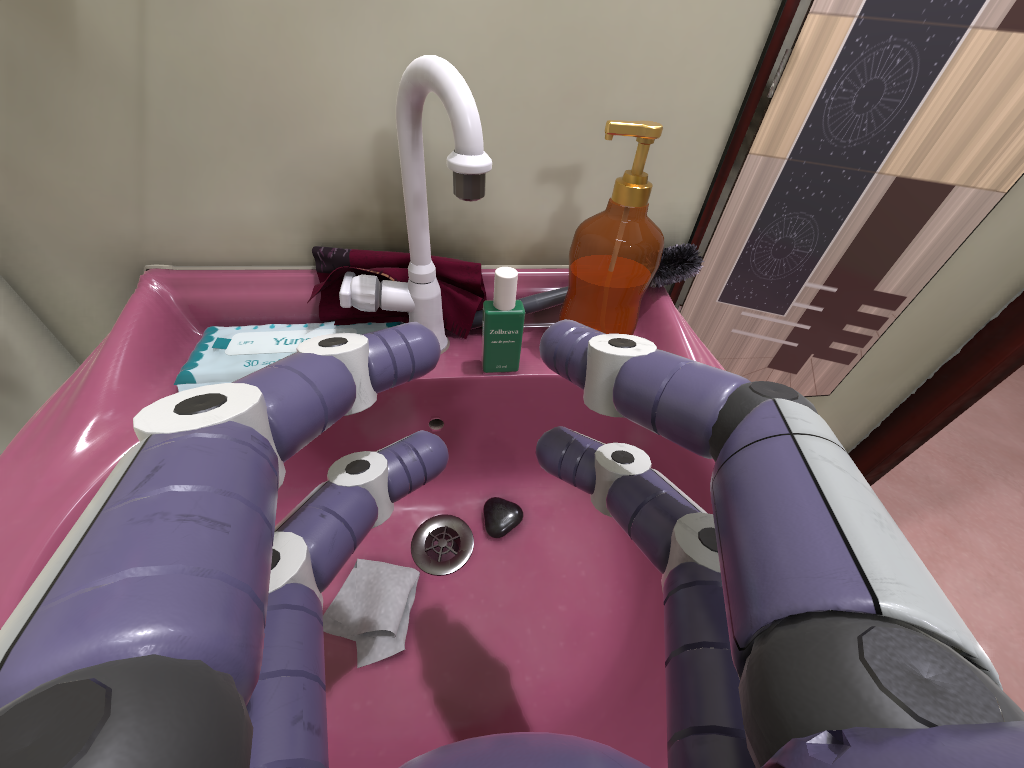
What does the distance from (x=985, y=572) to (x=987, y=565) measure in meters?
0.034

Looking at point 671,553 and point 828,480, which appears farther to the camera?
point 671,553

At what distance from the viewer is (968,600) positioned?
112.6cm

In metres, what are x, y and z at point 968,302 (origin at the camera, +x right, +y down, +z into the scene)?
(0.620, -0.111, 0.539)

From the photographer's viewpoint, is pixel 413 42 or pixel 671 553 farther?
pixel 413 42

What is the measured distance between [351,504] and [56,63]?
35.4 cm

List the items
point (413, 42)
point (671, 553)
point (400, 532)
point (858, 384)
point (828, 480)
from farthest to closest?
point (858, 384) > point (400, 532) > point (413, 42) > point (671, 553) > point (828, 480)

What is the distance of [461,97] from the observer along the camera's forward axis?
0.689 feet

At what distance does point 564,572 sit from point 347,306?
0.315 metres

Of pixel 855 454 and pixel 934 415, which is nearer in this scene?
pixel 934 415

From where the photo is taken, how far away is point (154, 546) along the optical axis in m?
0.061

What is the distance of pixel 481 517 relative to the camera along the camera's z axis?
1.424 feet

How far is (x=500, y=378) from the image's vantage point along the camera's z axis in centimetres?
35.9

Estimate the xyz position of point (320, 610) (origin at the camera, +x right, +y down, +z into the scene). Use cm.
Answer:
(-6.2, 7.3, 12.8)

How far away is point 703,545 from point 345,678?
31.7 centimetres

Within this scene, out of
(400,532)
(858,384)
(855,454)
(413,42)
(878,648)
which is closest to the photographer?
(878,648)

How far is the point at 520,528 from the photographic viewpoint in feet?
1.389

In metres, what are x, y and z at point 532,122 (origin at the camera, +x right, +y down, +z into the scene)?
(0.016, -0.209, 0.317)

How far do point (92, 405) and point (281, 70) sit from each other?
269mm

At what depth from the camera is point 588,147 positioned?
0.336 meters

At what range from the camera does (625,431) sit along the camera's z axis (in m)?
0.379

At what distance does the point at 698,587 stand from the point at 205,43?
1.337ft

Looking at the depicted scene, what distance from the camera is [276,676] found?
0.330 feet
